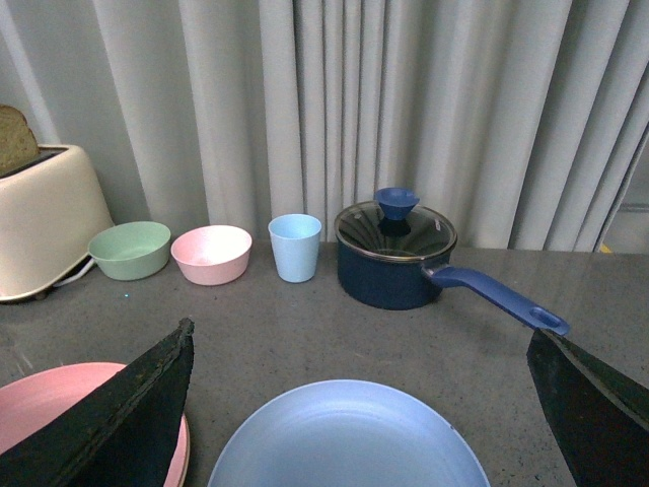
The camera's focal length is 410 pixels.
In the gripper frame, what's the up/down move from the current aim to the pink plate at (x=34, y=400)? Reply in plain English.
Target offset 245 millimeters down.
is the gripper right of the pink plate at (x=34, y=400)
True or false?
true
Say whether the arm needs to shift left or right to align with the long handle at (x=447, y=276). Reply in plain English.
Pretty sure it's right.
